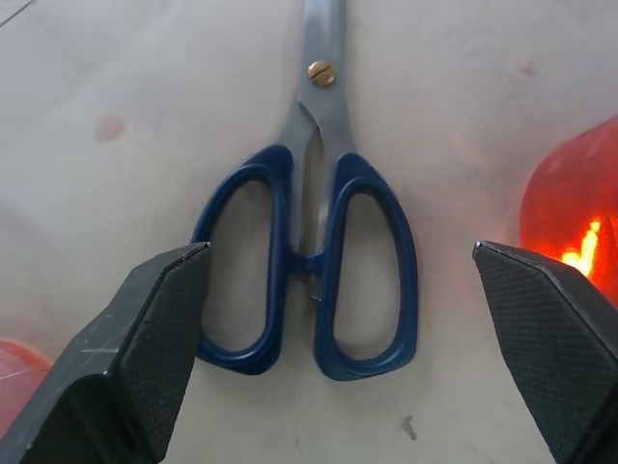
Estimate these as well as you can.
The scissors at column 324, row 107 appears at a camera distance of 5.3 in.
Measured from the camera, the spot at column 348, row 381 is 4.8 in away.
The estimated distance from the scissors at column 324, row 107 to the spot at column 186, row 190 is 2.2 in.
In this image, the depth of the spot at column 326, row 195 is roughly 5.1 in.
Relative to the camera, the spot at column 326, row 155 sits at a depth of 5.2 in.
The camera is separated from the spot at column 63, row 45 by 5.3 in.
